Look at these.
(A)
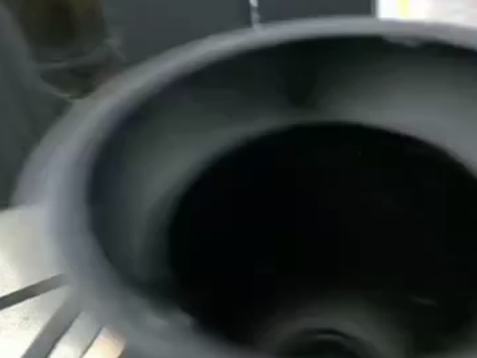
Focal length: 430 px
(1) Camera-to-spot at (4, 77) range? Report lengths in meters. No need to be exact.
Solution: 1.8
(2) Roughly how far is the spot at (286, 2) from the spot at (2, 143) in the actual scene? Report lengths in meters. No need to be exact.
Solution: 1.6
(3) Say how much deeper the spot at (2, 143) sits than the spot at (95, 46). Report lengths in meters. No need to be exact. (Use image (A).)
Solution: 1.9
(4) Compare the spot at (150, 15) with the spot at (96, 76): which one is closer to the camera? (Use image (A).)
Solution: spot at (96, 76)
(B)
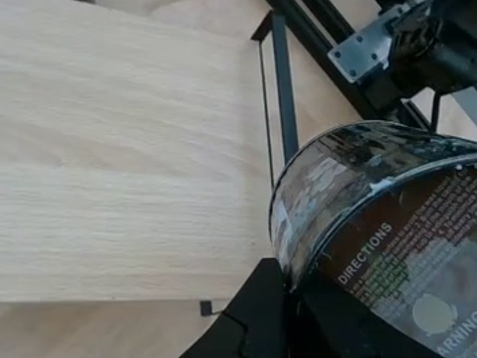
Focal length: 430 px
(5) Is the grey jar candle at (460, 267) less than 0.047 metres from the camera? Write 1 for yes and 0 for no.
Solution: 0
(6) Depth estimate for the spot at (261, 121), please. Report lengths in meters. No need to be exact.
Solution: 0.3
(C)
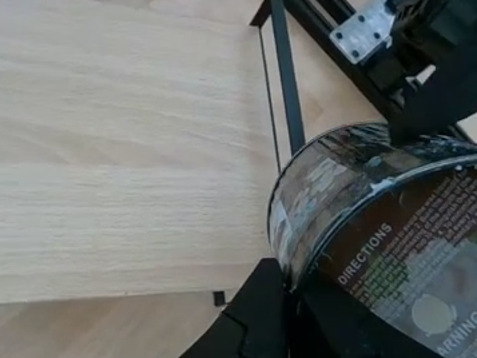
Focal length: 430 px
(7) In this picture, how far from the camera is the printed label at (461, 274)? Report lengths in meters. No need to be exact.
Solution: 0.1
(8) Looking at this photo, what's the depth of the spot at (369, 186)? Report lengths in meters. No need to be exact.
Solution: 0.1
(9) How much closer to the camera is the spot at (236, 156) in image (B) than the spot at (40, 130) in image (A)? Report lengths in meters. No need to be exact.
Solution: 1.7
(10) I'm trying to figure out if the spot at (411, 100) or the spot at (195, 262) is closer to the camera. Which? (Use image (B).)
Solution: spot at (195, 262)
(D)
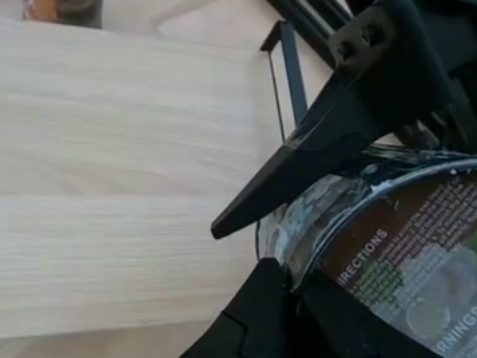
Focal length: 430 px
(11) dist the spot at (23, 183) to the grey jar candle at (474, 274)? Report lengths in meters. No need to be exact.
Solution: 0.2
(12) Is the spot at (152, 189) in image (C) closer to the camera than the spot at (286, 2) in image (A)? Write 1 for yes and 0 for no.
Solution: 1
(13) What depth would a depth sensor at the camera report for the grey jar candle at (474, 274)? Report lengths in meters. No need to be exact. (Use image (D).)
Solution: 0.1
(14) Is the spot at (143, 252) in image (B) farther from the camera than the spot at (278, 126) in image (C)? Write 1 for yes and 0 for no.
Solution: 0
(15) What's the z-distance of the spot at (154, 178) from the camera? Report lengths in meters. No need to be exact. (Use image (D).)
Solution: 0.3
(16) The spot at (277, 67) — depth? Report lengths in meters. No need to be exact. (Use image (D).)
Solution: 0.3
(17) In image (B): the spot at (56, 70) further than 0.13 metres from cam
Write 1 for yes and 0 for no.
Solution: 1
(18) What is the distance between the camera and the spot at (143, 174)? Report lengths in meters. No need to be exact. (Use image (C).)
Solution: 0.3
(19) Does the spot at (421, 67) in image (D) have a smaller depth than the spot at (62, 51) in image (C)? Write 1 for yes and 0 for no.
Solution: 1
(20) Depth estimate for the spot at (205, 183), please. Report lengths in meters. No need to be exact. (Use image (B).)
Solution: 0.3
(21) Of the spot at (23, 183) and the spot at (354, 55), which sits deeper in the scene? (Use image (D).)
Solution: spot at (23, 183)
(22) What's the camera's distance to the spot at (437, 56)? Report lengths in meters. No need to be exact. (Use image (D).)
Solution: 0.1
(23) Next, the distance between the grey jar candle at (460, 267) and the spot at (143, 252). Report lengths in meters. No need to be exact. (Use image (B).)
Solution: 0.2
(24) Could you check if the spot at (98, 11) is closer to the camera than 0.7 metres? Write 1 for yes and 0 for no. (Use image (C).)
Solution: 1
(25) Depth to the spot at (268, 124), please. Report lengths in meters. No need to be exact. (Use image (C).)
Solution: 0.3
